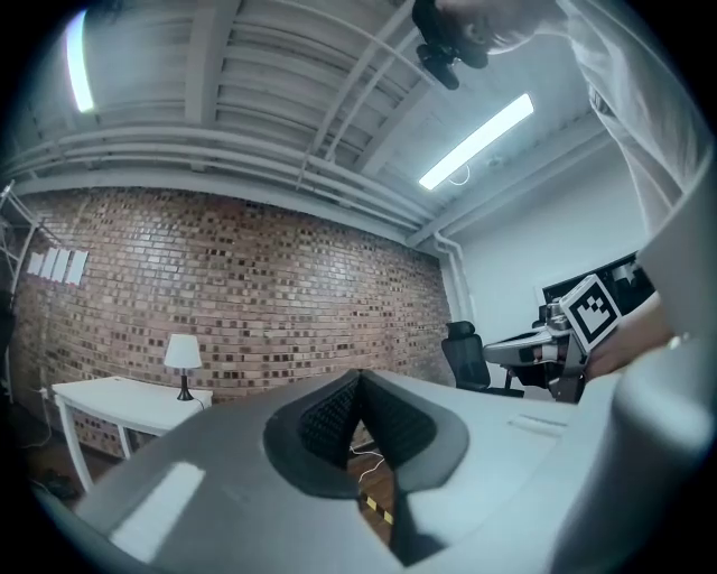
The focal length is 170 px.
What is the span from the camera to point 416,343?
6.416ft

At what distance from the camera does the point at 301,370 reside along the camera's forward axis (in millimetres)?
1217

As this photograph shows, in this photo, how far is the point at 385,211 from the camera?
84.61 inches

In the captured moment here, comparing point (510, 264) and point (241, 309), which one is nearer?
point (241, 309)

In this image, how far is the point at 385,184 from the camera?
6.641ft

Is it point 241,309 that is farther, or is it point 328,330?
point 328,330

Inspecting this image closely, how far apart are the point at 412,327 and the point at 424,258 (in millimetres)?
1205

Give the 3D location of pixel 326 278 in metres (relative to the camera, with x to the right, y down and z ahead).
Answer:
(-0.307, -0.082, 1.581)

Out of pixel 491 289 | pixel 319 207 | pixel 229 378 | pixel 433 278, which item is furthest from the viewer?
pixel 433 278

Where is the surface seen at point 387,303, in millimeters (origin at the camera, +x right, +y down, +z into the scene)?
(318, 183, 1894)

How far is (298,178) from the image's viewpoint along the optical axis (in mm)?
1388

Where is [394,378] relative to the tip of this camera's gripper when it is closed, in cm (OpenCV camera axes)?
(1.5, 0.5, -1.0)

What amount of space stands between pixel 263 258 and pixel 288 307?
18.58 inches

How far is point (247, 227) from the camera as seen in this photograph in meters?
1.298

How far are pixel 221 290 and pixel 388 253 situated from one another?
1.848 m

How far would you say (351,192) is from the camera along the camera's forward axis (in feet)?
5.303

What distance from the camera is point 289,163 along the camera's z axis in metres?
1.507

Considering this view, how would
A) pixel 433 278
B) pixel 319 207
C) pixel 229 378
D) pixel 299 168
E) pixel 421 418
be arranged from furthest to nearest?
1. pixel 433 278
2. pixel 319 207
3. pixel 299 168
4. pixel 229 378
5. pixel 421 418

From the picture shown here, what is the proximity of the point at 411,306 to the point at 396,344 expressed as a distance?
0.567 metres

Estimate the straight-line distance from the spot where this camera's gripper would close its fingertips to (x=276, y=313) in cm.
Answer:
132.5

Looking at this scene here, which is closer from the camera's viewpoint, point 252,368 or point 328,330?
point 252,368

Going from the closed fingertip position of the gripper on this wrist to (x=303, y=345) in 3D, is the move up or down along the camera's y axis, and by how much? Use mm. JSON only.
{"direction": "down", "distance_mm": 419}

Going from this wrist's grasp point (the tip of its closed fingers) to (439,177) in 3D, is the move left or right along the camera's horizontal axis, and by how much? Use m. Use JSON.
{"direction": "right", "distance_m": 0.734}

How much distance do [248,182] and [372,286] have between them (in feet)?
5.714

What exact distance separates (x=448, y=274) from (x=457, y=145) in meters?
2.048

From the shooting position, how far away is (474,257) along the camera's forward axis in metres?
2.240

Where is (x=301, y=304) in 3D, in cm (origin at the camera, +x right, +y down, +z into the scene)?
(-48.2, 14.5, 138.3)
